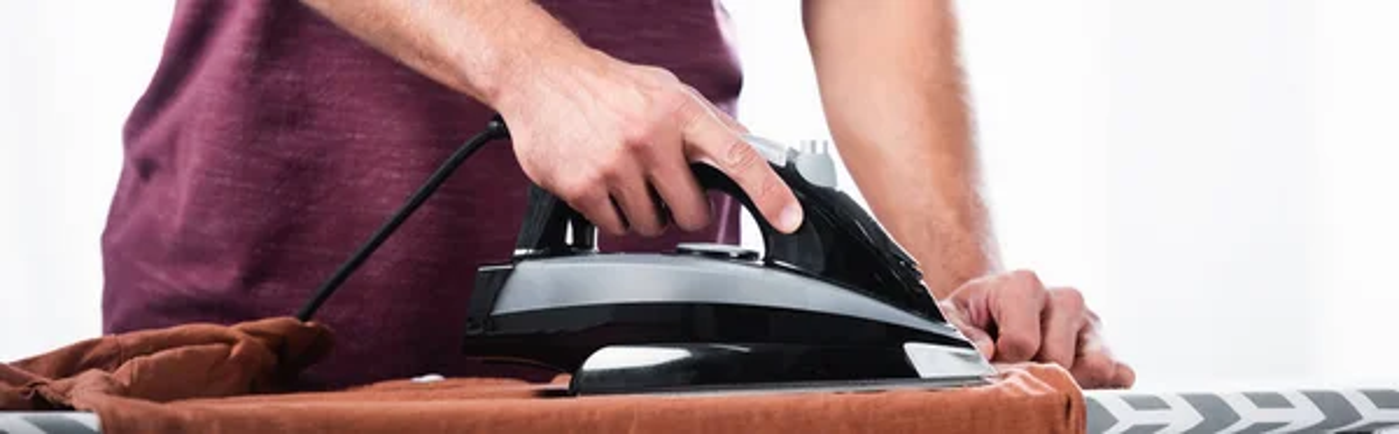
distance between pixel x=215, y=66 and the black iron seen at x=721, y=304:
0.50 metres.
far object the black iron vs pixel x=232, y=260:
Pixel x=232, y=260.
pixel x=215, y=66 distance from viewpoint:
1.81 metres.
